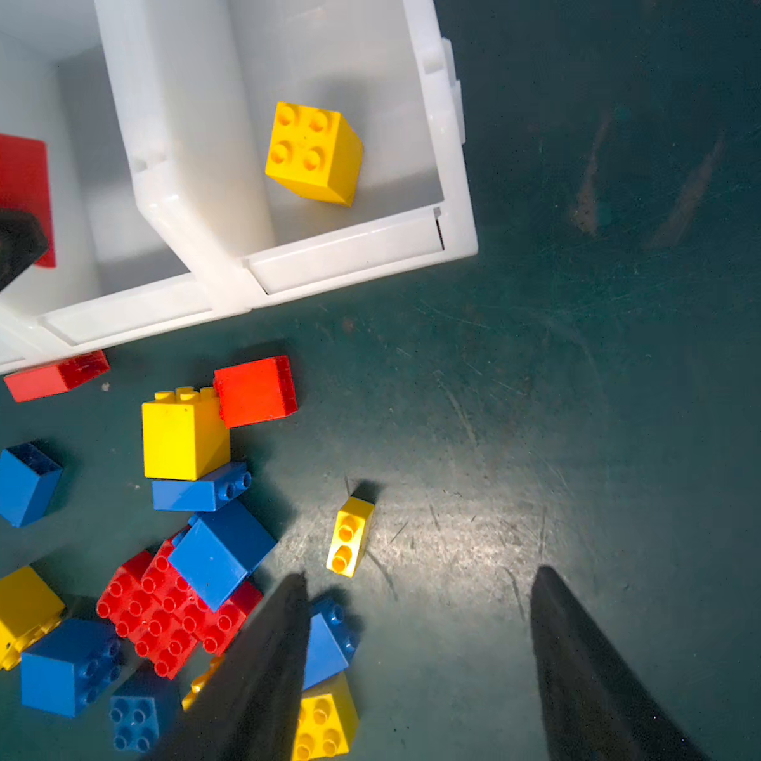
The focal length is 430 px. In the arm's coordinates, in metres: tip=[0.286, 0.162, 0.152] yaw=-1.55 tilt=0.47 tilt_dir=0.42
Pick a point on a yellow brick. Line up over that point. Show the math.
Yellow brick: pixel (16, 609)
Spot straight below the gripper: (455, 446)
Error right in the picture: about -0.274 m
Error up in the picture: about -0.104 m
Picture right, in the arm's axes = (cos(yaw), sin(yaw)) = (cos(-1.55), sin(-1.55)) = (0.021, -1.000)
Picture up, in the arm's axes = (-sin(yaw), cos(yaw)) = (1.000, 0.021)
Move = error right * picture right + error up * picture up = -0.274 * (0.021, -1.000) + (-0.104) * (1.000, 0.021) = (-0.110, 0.272) m
Target = tip + move = (0.286, 0.162) + (-0.110, 0.272) = (0.176, 0.434) m
Length of the move = sqrt((-0.110)^2 + 0.272^2) = 0.293 m
Lined up before moving (within 0.02 m)? 0.293 >= 0.02, so no
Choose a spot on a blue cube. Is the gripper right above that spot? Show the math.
Blue cube: pixel (227, 543)
Spot straight below the gripper: (455, 446)
Error right in the picture: about -0.121 m
Error up in the picture: about -0.048 m
Picture right, in the arm's axes = (cos(yaw), sin(yaw)) = (cos(-1.55), sin(-1.55)) = (0.021, -1.000)
Picture up, in the arm's axes = (-sin(yaw), cos(yaw)) = (1.000, 0.021)
Move = error right * picture right + error up * picture up = -0.121 * (0.021, -1.000) + (-0.048) * (1.000, 0.021) = (-0.051, 0.120) m
Target = tip + move = (0.286, 0.162) + (-0.051, 0.120) = (0.235, 0.282) m
Length of the move = sqrt((-0.051)^2 + 0.120^2) = 0.130 m
Lined up (within 0.02 m)? 0.130 >= 0.02, so no
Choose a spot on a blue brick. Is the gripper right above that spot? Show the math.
Blue brick: pixel (71, 664)
Spot straight below the gripper: (455, 446)
Error right in the picture: about -0.223 m
Error up in the picture: about -0.124 m
Picture right, in the arm's axes = (cos(yaw), sin(yaw)) = (cos(-1.55), sin(-1.55)) = (0.021, -1.000)
Picture up, in the arm's axes = (-sin(yaw), cos(yaw)) = (1.000, 0.021)
Move = error right * picture right + error up * picture up = -0.223 * (0.021, -1.000) + (-0.124) * (1.000, 0.021) = (-0.129, 0.220) m
Target = tip + move = (0.286, 0.162) + (-0.129, 0.220) = (0.157, 0.382) m
Length of the move = sqrt((-0.129)^2 + 0.220^2) = 0.255 m
Lined up (within 0.02 m)? 0.255 >= 0.02, so no
